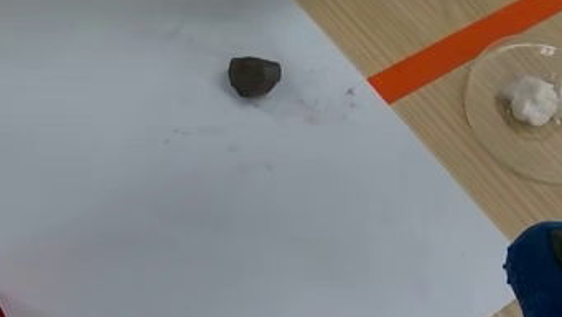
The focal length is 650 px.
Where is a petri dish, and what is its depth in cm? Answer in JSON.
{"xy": [557, 152], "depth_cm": 34.1}
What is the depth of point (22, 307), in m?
0.282
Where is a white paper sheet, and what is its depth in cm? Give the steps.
Location: (228, 271)
Endpoints: (2, 302), (364, 80)
Span in the image = sqrt((364 - 2)^2 + (302 - 80)^2) = 425 px
True span ≈ 21.1 cm
Depth = focal length * true span / span in the image = 650 * 21.1 / 425 = 32.3 cm
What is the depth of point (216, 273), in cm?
29.7
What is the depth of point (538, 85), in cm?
34.0
